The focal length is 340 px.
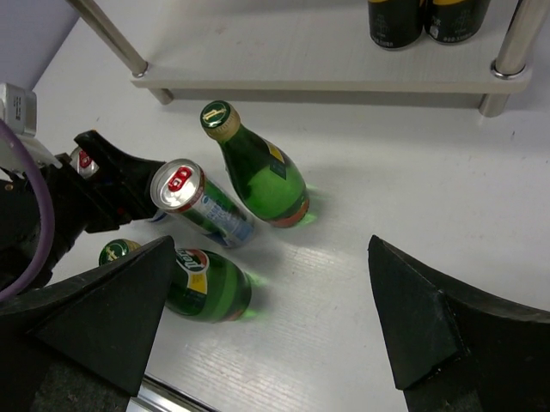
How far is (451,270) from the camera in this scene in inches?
13.01

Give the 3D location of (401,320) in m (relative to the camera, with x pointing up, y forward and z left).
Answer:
(-0.036, 0.105, -0.037)

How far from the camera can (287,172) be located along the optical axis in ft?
1.036

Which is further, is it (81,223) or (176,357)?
(176,357)

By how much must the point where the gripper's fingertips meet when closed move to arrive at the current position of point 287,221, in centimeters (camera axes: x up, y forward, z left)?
(-0.1, 22.0, -1.1)

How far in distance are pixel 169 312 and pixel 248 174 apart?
0.219 meters

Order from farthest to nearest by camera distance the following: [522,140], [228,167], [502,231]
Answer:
[522,140] > [502,231] > [228,167]

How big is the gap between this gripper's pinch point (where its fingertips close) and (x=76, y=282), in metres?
0.076

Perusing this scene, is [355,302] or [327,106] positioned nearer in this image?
[355,302]

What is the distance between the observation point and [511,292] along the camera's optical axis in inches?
12.14

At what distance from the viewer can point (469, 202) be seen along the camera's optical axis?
349 mm

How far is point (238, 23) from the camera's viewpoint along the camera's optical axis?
46.5 centimetres

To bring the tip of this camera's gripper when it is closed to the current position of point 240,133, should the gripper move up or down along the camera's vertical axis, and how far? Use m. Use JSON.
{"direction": "up", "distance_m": 0.073}

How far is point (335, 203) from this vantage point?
393 millimetres

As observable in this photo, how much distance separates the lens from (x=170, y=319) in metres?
0.400

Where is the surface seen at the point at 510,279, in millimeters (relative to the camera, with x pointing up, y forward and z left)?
(-70, 312, -214)

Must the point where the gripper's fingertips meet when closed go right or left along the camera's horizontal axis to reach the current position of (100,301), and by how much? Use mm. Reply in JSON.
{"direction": "left", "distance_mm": 45}

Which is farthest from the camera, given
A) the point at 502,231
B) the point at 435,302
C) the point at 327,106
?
the point at 327,106

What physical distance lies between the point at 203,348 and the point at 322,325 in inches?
5.43

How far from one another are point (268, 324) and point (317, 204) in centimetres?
14.5

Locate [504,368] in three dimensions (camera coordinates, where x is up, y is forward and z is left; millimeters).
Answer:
(-28, 56, -38)

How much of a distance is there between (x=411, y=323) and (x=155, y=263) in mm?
93

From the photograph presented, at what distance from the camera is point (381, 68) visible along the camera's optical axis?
36.7cm

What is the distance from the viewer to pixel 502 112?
1.228 feet

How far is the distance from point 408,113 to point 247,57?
0.704 ft

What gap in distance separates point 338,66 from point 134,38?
456 millimetres

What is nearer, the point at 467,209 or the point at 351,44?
the point at 467,209
